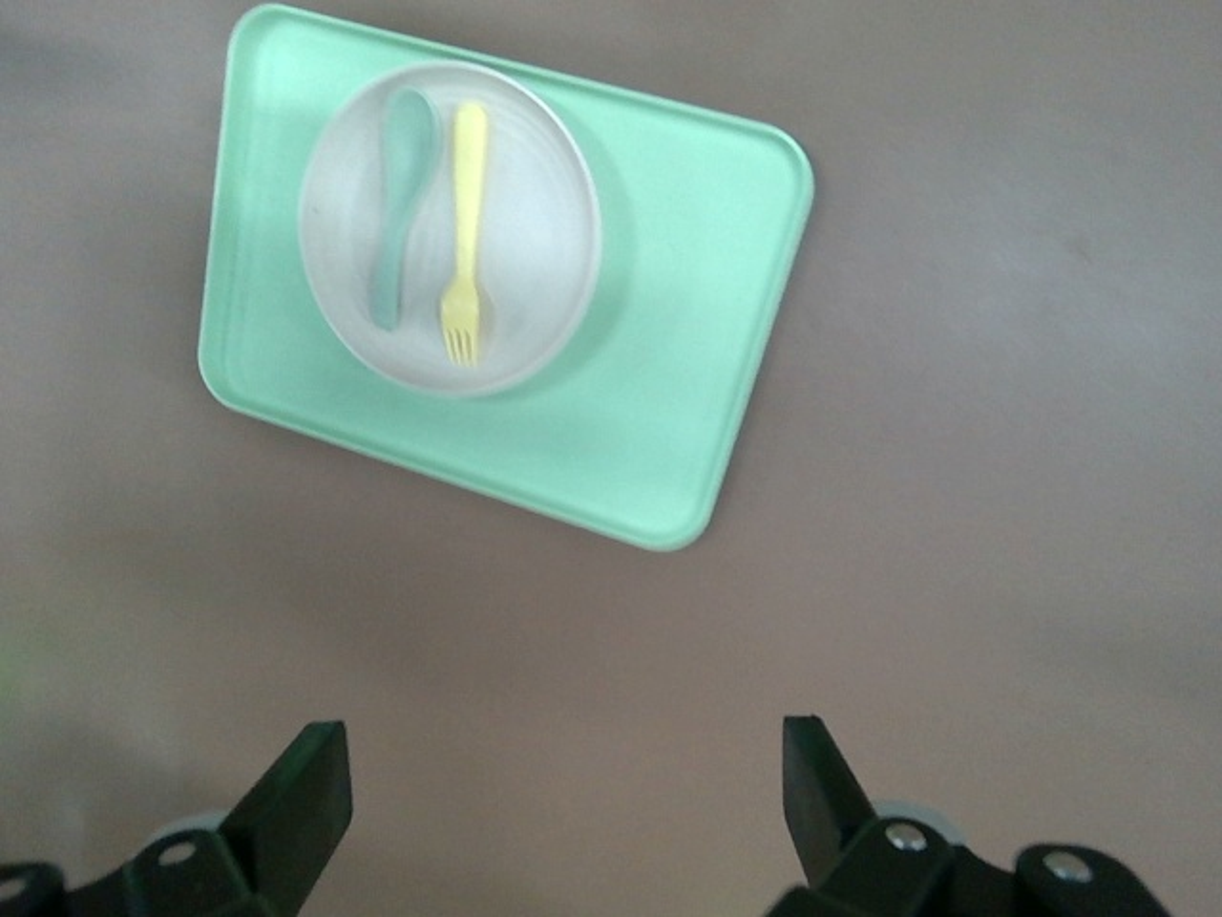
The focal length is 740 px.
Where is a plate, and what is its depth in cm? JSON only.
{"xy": [541, 228], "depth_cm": 45.7}
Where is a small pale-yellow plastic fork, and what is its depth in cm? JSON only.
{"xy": [461, 304], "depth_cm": 47.1}
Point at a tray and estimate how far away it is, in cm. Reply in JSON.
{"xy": [613, 444], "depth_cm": 48.4}
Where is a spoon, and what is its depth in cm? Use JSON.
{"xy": [409, 115], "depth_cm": 44.2}
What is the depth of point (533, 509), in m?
0.51
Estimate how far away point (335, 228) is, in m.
0.48
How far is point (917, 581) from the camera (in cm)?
46.6
